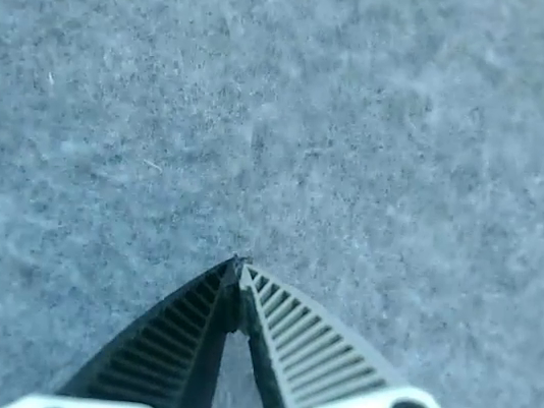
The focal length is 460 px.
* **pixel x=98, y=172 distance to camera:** 5.2 in
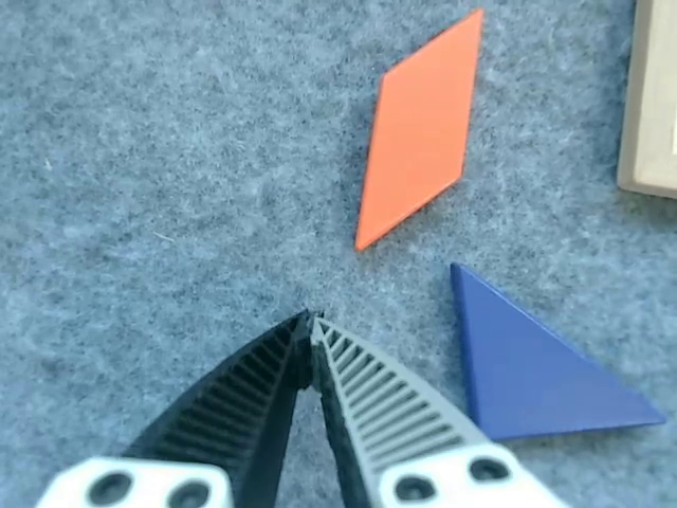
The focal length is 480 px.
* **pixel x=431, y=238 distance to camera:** 5.2 in
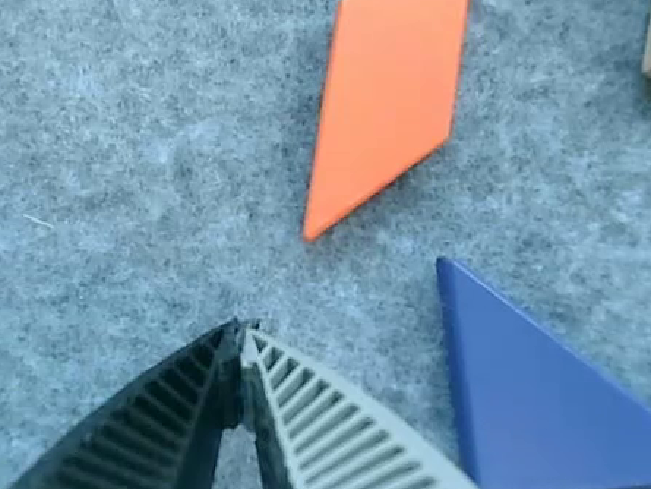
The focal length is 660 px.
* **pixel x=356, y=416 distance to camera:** 3.8 in
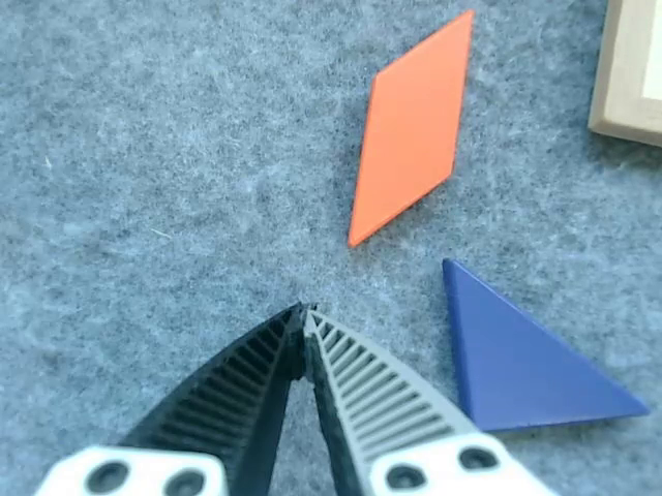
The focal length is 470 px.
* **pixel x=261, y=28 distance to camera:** 5.5 in
